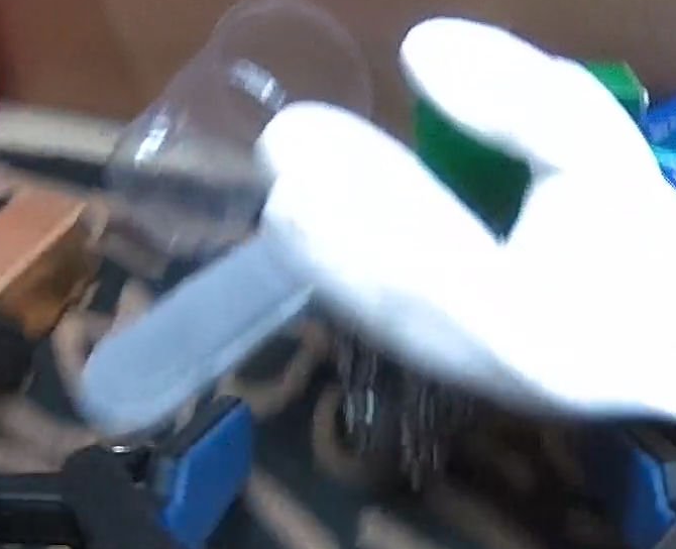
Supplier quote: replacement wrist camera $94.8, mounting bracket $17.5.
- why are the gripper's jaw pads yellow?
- They're blue, not yellow.
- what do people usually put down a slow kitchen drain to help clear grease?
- Hot water and dish soap
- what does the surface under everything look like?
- Dark with a tan swirly pattern
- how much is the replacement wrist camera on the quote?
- The replacement wrist camera is quoted at $94.8.
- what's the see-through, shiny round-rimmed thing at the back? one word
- Cup
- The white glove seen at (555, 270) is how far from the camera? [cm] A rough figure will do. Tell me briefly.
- Maybe 13 centimeters.
